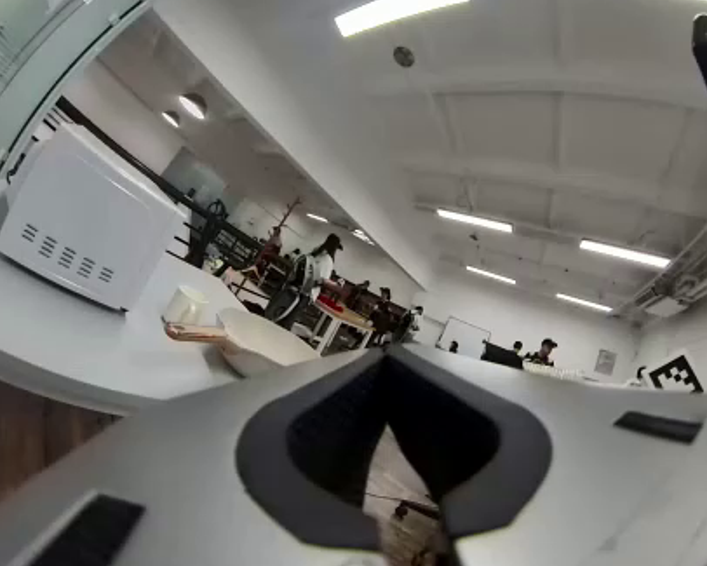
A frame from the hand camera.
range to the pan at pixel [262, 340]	795 millimetres.
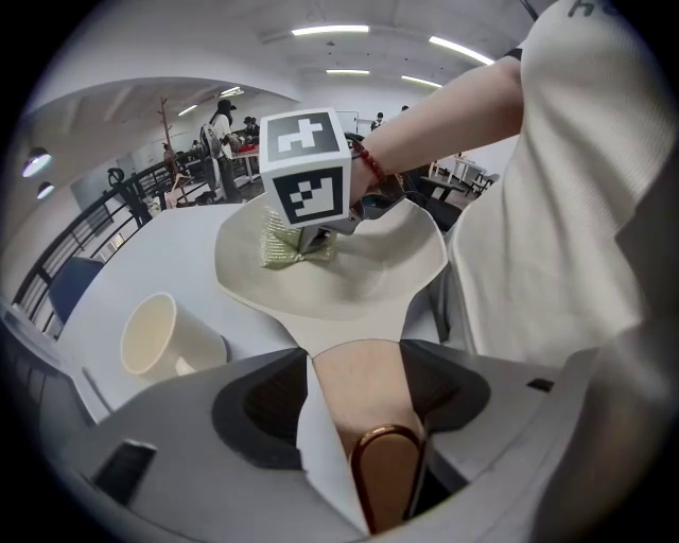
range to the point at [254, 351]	166 millimetres.
